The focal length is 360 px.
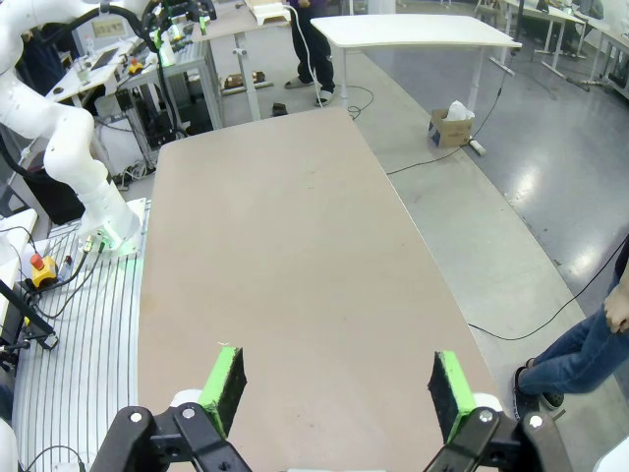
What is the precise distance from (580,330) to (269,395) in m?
1.085

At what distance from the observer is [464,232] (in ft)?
6.300

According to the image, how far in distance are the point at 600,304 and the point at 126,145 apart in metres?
3.337

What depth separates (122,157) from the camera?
2.389 m

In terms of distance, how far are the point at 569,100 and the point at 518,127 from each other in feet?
4.456

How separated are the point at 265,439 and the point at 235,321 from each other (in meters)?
0.224

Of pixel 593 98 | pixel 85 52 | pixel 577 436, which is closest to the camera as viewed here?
pixel 577 436

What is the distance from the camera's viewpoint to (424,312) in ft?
2.005

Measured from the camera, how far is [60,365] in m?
0.711

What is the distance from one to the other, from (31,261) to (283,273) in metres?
0.794

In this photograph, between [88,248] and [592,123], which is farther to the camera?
[592,123]

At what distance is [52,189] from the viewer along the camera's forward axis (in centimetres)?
185.9

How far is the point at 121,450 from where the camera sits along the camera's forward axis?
70 millimetres

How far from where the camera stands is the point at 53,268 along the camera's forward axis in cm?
87.6

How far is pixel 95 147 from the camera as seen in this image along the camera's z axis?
2.156m

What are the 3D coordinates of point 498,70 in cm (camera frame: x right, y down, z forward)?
(224.3, -217.6, 350.3)

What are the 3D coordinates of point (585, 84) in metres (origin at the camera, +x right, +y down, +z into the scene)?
(3.691, -2.246, 3.406)

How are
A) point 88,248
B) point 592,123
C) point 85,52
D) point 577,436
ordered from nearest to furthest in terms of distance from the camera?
point 88,248 → point 577,436 → point 85,52 → point 592,123

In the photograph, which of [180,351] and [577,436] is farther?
[577,436]

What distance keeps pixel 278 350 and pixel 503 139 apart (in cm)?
276.9

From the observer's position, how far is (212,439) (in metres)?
0.080

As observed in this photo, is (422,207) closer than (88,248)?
No

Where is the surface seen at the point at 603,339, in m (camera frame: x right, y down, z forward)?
(0.849, 0.268, 0.760)
